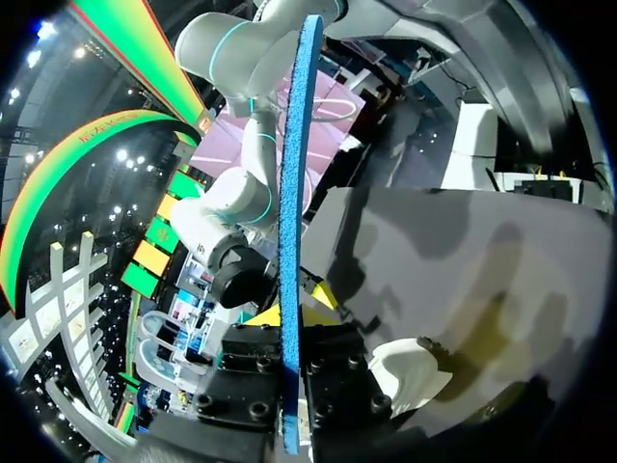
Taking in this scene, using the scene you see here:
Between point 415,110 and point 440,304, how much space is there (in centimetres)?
269.7

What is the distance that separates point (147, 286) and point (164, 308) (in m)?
1.074

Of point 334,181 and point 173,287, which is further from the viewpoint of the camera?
point 173,287

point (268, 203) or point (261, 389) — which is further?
point (268, 203)

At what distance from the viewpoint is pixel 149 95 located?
3.635m

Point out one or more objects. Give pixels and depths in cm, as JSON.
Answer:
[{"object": "white shoe", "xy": [410, 370], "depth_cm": 15.4}, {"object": "insole", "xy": [289, 222], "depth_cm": 7.2}]

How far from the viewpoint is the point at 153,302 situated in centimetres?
596.8

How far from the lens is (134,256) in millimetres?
5914

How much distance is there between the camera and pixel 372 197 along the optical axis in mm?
589

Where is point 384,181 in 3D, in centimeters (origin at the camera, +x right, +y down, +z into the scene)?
(89.2, -51.0, 200.3)

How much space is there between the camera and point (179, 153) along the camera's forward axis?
6.341 metres

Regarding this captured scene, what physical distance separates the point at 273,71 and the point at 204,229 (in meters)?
0.280

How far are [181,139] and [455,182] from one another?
7925mm

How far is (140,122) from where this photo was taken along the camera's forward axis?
11.120ft

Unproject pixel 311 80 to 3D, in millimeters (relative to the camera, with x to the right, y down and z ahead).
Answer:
(5, -57, 63)

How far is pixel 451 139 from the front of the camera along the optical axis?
4.156 feet

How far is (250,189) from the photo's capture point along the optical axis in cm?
40.3

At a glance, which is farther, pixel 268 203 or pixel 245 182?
pixel 268 203
